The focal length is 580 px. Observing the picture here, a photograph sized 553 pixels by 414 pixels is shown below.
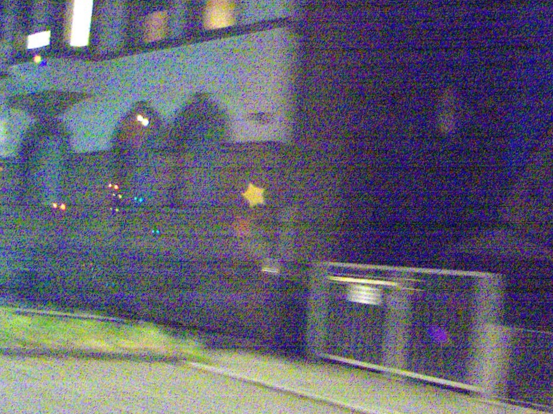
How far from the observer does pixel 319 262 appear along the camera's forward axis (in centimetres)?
1092

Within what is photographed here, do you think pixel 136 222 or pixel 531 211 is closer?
pixel 136 222

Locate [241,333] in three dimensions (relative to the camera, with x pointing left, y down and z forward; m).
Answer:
(0.58, 2.04, 9.53)

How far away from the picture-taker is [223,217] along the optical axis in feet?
33.3

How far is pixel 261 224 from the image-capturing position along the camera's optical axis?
9664mm

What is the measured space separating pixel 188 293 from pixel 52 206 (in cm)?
472

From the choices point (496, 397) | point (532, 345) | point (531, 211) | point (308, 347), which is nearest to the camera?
point (496, 397)

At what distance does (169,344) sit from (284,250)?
8.72 ft

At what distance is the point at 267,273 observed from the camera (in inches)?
371

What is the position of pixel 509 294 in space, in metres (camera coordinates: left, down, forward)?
(-5.16, 1.84, 12.32)

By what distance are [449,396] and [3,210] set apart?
11.3m

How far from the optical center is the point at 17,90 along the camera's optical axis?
13.6 m

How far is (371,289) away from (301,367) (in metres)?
1.51

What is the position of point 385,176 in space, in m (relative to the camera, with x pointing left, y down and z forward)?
(-2.51, -0.66, 13.21)

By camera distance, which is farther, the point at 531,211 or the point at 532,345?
the point at 531,211

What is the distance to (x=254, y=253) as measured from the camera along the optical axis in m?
9.67

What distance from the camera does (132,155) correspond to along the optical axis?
1204 centimetres

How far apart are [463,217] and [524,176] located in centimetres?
1661

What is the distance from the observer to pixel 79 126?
1289 centimetres

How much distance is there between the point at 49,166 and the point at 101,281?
339 cm

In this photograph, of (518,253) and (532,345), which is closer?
(532,345)

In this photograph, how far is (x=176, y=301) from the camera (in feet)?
34.8

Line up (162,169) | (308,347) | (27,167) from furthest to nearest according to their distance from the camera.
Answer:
(27,167)
(162,169)
(308,347)
